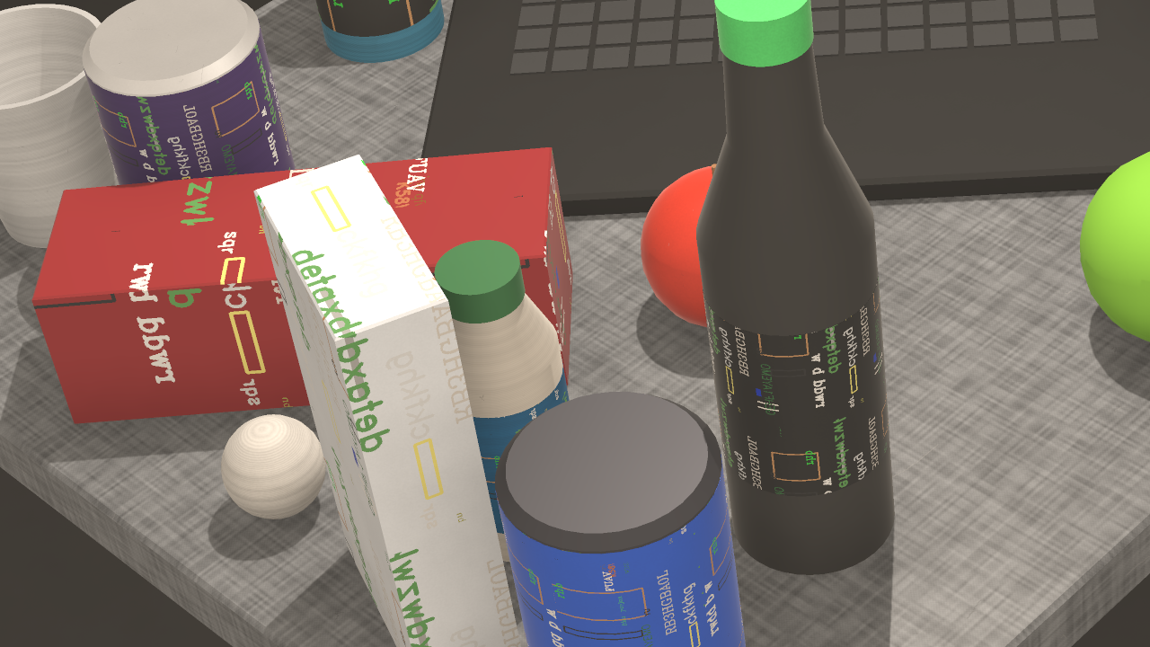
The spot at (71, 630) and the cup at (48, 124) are 819 mm apart.
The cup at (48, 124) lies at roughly 1099 mm from the camera.
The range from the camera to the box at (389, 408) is 830 mm.
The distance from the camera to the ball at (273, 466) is 973 mm.
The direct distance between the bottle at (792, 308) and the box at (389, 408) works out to 138 mm.
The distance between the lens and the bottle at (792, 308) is 859 mm.
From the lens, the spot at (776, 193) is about 841 mm away.
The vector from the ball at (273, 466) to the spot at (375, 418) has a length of 153 mm.
